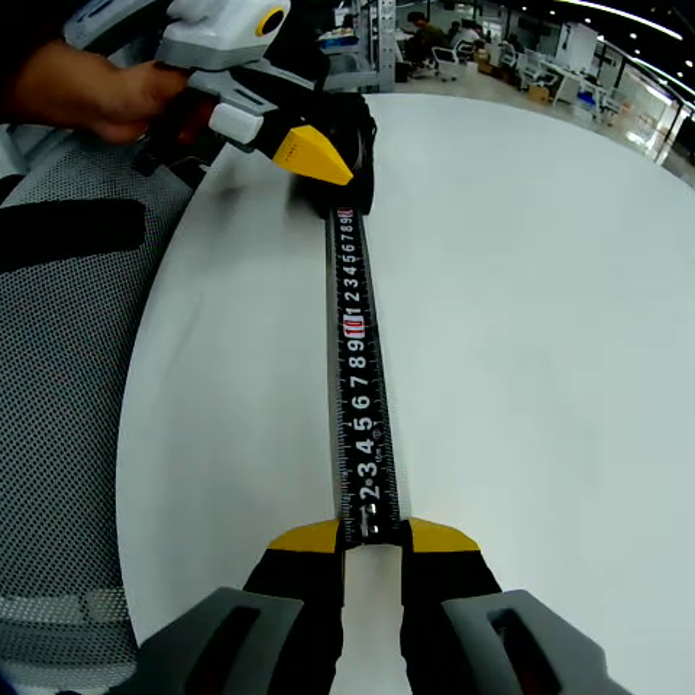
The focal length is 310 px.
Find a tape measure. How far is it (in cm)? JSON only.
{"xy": [368, 503], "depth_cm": 10.9}
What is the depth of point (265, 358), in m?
0.162
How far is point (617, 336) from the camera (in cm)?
16.5
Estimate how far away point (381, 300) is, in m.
0.174
